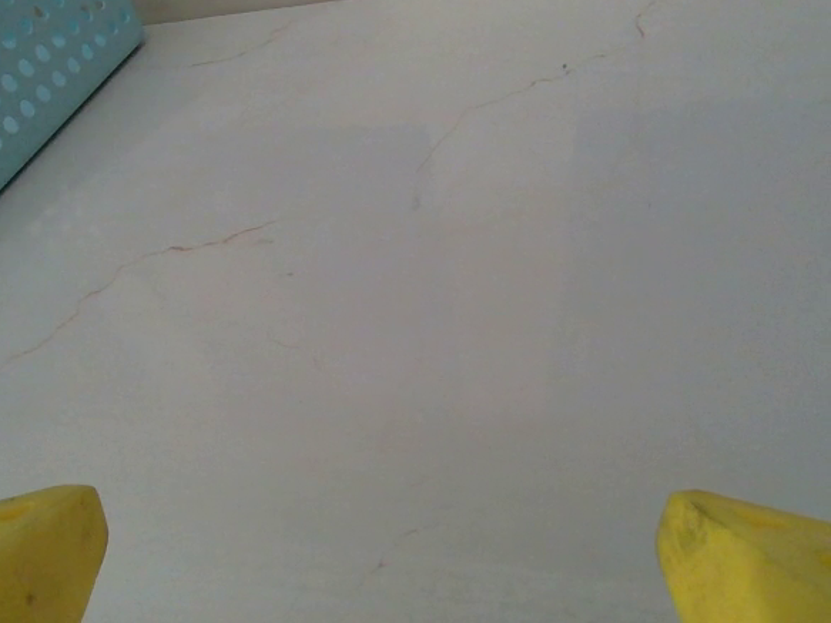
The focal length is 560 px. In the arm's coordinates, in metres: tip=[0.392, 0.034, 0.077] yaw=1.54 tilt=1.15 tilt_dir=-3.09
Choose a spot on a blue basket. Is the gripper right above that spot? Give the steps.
Blue basket: pixel (19, 47)
Spot straight below the gripper: (422, 599)
Gap right in the picture ≈ -0.201 m
Gap up in the picture ≈ 0.265 m
Picture right, in the arm's axes = (cos(yaw), sin(yaw)) = (cos(1.54), sin(1.54)) = (0.031, 1.000)
Picture up, in the arm's axes = (-sin(yaw), cos(yaw)) = (-1.000, 0.031)
Move = gap right × picture right + gap up × picture up = -0.201 × (0.031, 1.000) + 0.265 × (-1.000, 0.031) = (-0.271, -0.193) m
New position = tip + move = (0.392, 0.034) + (-0.271, -0.193) = (0.121, -0.159) m
Length of the move = √((-0.271)² + (-0.193)²) = 0.333 m
Lined up (within 0.02 m)? 0.333 ≥ 0.02, so no
